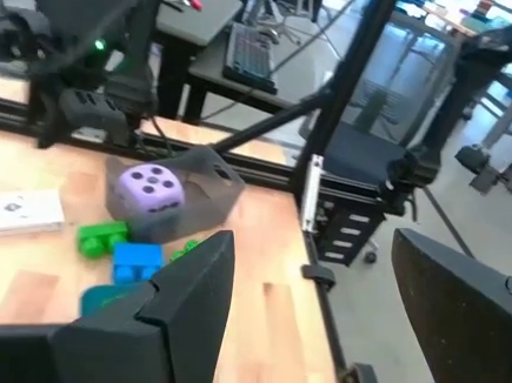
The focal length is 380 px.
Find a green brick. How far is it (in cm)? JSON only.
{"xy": [101, 239], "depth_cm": 52.5}
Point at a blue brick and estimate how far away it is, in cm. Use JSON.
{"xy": [137, 261], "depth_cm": 50.4}
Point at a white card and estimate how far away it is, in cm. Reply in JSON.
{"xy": [21, 210], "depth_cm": 52.5}
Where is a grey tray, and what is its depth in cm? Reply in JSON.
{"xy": [205, 183], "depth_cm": 68.7}
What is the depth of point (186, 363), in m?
0.068
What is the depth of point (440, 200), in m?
2.875
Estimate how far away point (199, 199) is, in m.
0.656
